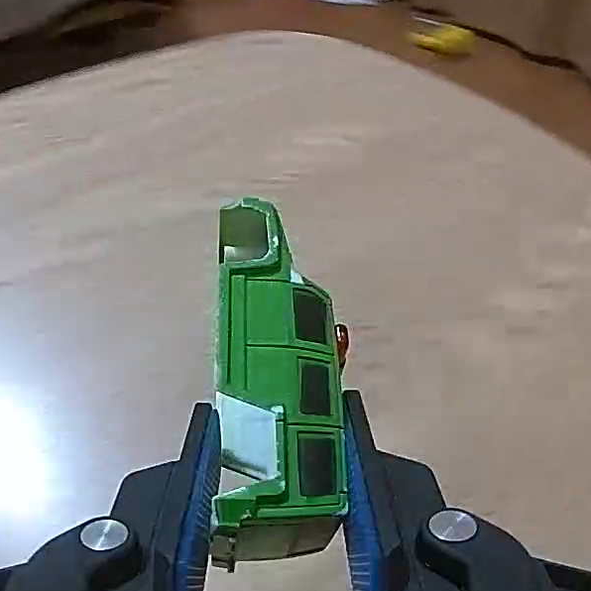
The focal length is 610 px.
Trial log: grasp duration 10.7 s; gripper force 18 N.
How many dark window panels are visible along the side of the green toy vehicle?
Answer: There are three dark window panels visible along its side.
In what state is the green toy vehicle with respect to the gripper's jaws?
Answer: Held between the jaws
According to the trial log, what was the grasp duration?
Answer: The grasp duration was 10.7 s.
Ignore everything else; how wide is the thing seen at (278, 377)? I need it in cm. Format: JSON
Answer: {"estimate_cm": 2.3}
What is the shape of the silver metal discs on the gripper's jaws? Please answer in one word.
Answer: Round
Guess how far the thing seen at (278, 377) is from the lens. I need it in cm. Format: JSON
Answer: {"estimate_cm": 10.7}
